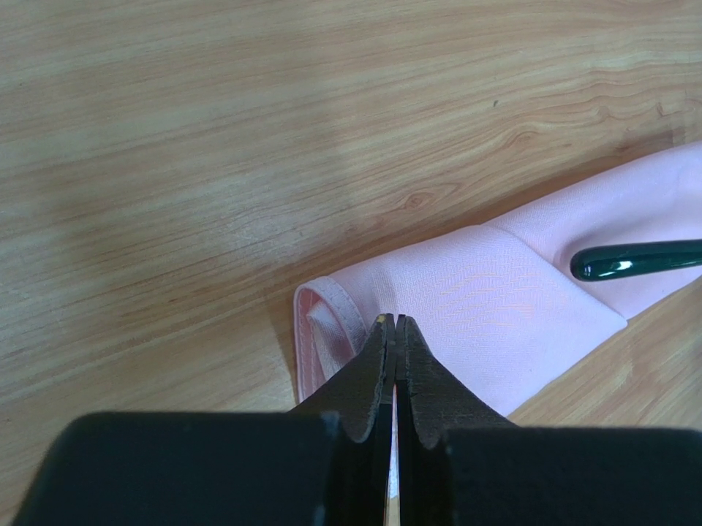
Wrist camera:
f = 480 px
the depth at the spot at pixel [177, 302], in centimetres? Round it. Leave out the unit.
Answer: 15
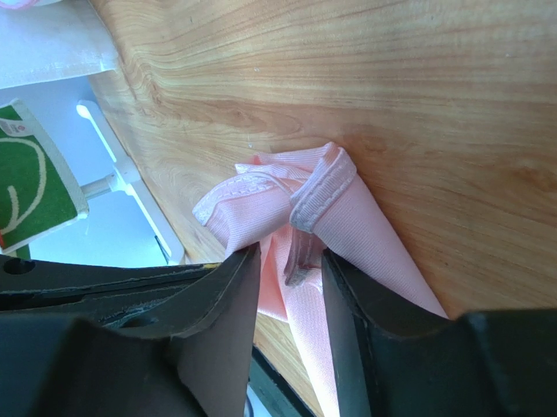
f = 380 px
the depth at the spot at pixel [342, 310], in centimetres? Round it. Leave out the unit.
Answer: 9
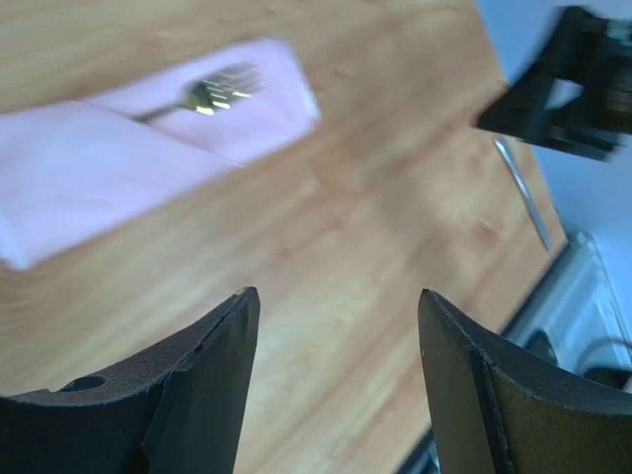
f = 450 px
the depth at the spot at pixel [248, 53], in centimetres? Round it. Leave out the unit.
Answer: 36
